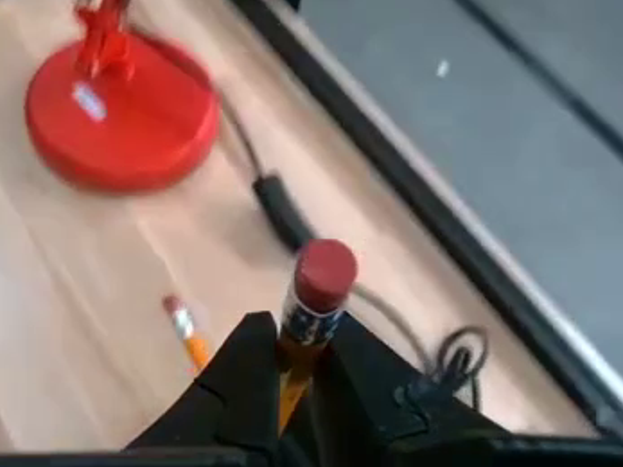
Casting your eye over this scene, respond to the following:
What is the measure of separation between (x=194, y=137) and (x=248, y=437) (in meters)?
0.383

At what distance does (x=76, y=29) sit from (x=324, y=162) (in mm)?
242

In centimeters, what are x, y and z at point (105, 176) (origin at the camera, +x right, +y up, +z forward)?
(-14.6, 4.0, 39.8)

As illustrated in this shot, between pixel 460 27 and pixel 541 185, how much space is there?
600 mm

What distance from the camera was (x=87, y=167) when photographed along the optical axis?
15.52 inches

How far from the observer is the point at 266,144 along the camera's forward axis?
463mm

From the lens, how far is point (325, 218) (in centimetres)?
44.2

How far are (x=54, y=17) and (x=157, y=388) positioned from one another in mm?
335

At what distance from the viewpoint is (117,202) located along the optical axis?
1.345ft

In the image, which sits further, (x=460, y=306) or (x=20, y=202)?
(x=460, y=306)

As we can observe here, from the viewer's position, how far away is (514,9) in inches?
80.07

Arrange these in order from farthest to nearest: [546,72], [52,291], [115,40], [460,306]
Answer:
[546,72] > [460,306] > [115,40] > [52,291]

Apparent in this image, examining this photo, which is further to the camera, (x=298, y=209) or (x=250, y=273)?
(x=298, y=209)

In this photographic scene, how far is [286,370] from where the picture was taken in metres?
0.089

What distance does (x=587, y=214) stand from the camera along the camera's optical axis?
168.3cm

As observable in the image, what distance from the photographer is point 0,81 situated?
1.426 feet

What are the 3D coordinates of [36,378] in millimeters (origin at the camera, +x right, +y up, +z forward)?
(-169, -89, 340)

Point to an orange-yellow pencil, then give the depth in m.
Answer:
(313,308), 0.081 m
